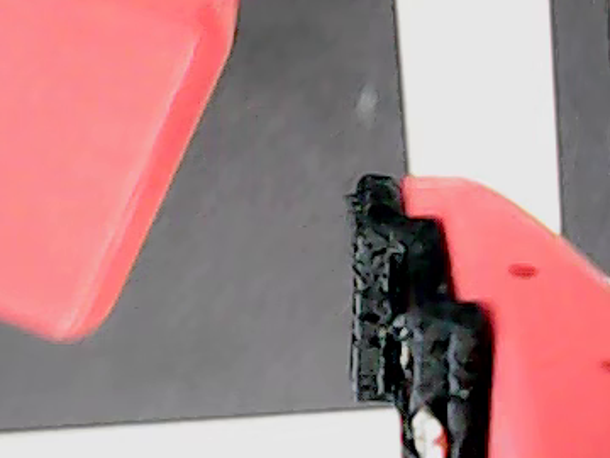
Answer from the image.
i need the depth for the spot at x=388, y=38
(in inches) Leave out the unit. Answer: 3.1
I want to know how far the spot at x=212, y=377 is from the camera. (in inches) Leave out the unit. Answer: 3.6
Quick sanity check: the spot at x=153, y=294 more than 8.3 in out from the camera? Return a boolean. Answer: False
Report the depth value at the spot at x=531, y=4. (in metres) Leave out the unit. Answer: 0.077
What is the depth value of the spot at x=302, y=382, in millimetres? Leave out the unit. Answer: 90
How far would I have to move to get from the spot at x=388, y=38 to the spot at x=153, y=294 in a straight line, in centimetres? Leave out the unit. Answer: 2.7
